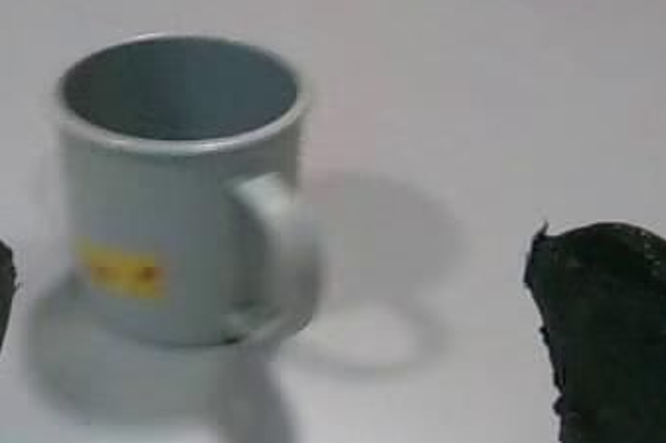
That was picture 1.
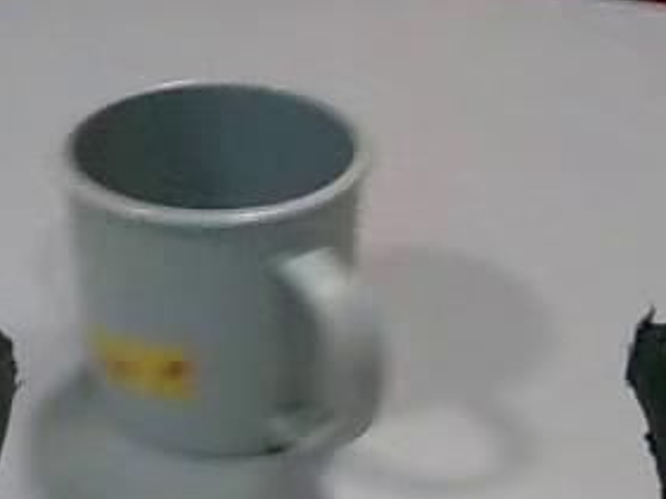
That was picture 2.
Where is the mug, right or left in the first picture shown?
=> left
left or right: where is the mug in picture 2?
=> left
